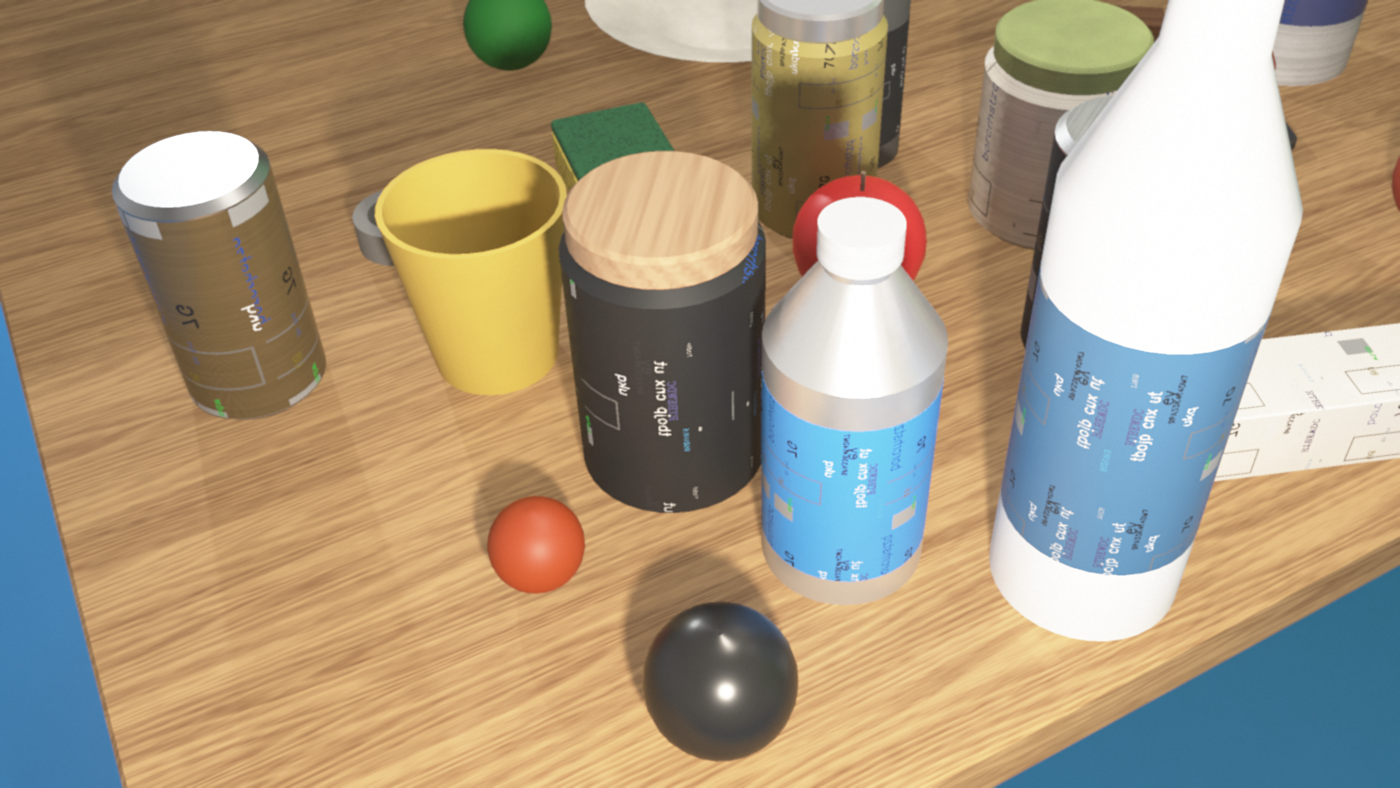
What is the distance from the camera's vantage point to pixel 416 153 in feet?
2.643

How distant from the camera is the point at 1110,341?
43.3cm

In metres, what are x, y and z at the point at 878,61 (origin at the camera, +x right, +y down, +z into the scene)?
(0.089, -0.165, 0.665)

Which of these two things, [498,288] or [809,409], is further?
[498,288]

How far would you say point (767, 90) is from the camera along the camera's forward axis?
67.3 centimetres

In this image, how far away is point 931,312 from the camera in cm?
48.4

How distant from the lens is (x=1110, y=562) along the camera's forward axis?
49.7 centimetres

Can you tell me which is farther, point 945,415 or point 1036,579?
point 945,415

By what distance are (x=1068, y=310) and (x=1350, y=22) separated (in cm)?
50.2

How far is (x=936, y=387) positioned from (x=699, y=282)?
0.096 m

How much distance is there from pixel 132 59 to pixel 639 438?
557 millimetres

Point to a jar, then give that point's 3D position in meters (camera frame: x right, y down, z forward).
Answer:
[1033, 95], at (0.164, -0.146, 0.657)

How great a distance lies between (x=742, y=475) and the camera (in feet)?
1.906

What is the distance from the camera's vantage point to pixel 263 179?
574 millimetres

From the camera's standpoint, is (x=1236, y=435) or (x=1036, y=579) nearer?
(x=1036, y=579)

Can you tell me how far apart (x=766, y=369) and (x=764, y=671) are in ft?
0.357

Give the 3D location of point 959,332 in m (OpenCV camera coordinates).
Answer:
(0.130, -0.031, 0.669)

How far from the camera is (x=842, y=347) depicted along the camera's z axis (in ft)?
1.527
